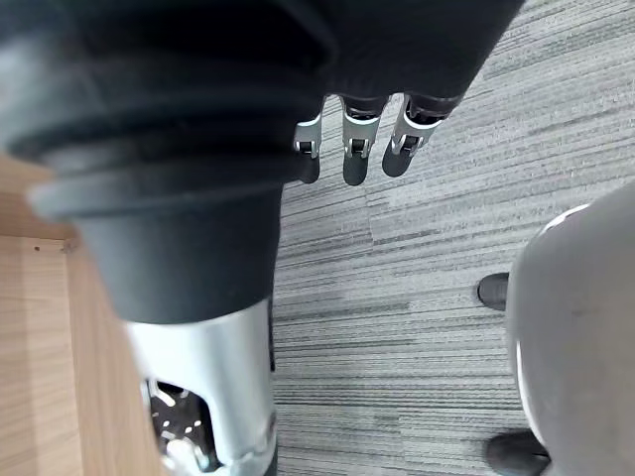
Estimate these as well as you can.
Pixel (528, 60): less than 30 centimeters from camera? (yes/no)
No
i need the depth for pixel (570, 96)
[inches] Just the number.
19.4
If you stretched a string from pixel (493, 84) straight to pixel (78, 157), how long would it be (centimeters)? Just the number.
68.7
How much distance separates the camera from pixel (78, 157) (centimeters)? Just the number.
4.7
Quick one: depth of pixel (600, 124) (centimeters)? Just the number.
47.0
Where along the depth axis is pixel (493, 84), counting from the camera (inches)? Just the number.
21.4
